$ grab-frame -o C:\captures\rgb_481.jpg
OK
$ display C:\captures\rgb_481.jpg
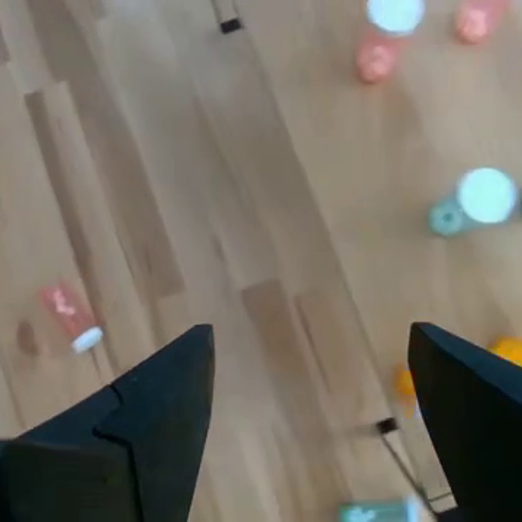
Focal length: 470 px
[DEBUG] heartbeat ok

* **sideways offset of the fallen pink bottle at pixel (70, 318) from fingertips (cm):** 19.8 left
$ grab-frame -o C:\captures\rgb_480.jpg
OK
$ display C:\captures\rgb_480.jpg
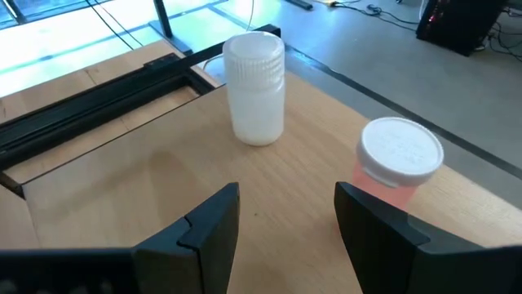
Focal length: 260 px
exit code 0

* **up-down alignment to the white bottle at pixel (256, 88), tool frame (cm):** 3.5 up
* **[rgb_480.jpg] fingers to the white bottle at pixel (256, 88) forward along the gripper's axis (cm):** 4.8
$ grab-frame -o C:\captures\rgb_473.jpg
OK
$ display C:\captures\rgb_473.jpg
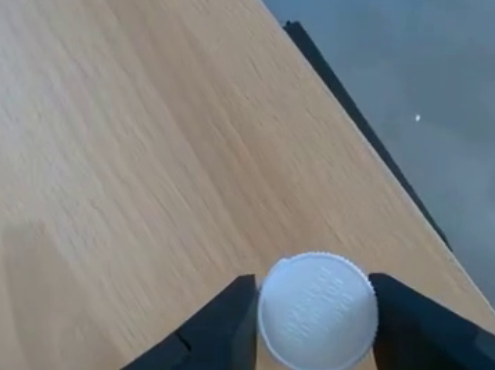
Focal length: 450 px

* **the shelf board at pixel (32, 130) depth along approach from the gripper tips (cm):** 6.7
